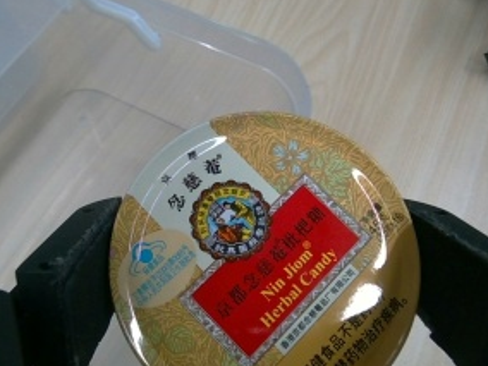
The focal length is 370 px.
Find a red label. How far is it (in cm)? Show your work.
Position in the image: (253, 292)
Edges: (221, 327), (334, 214)
Size in pixels = sqrt((334 - 221)^2 + (327 - 214)^2) = 160 px
True size: about 3.4 cm
Distance = focal length * true size / size in pixels = 370 * 3.4 / 160 = 7.9 cm
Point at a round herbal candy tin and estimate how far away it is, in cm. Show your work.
Position in the image: (267, 262)
Edges: (112, 257), (416, 257)
Size in pixels = 416 - 112 = 304 px
True size: about 6.7 cm
Distance = focal length * true size / size in pixels = 370 * 6.7 / 304 = 8.2 cm
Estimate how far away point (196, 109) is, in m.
0.282
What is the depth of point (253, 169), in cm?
8.4
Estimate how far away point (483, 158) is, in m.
0.272
